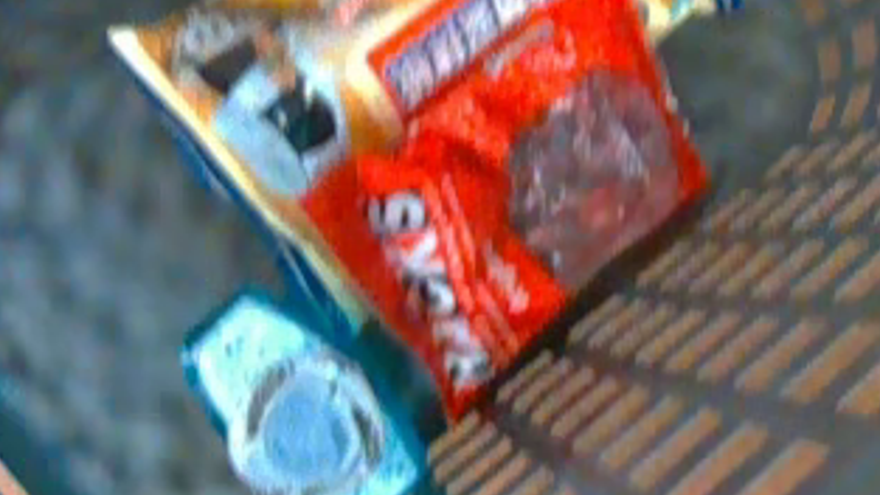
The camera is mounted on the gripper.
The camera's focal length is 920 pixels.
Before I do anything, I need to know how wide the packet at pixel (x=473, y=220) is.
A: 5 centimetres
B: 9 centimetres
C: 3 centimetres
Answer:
B
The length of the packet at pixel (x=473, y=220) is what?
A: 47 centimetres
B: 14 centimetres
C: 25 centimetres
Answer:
B
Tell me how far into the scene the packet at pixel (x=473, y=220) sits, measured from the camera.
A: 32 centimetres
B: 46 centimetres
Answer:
A
